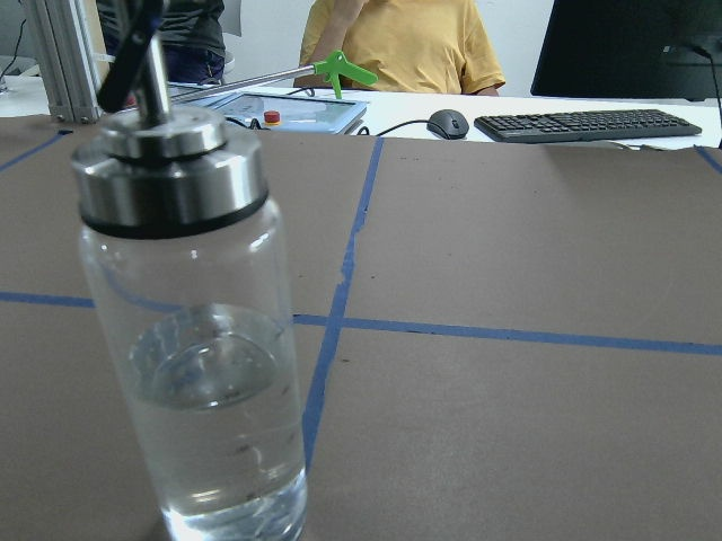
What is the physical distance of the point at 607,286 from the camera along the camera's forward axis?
0.394m

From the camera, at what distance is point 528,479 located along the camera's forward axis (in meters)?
0.249

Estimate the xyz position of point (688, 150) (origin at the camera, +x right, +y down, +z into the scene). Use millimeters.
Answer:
(416, -151, 663)

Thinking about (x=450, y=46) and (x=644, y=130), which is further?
(x=450, y=46)

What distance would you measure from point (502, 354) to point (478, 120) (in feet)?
2.746

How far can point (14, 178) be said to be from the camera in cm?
54.2

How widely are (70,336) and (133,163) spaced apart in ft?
0.840

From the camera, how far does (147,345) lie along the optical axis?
143 mm

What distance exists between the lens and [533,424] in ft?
0.909

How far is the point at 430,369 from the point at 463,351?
2.8cm

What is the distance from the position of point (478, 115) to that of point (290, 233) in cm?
81.6

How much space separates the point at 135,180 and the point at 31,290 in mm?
315

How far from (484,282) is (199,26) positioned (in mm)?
1565

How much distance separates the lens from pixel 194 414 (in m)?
0.155

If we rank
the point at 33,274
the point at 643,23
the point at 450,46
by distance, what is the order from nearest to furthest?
the point at 33,274
the point at 643,23
the point at 450,46

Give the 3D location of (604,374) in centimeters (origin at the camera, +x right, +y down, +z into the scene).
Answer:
(14.4, 6.3, 31.2)

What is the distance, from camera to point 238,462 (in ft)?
0.565

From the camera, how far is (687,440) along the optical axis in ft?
0.888

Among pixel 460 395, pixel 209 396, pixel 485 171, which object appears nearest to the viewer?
pixel 209 396

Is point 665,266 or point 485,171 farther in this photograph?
point 485,171

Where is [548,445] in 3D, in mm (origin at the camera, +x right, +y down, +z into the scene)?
(95, 90, 266)

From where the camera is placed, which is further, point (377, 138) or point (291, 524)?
point (377, 138)

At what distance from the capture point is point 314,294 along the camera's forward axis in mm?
375
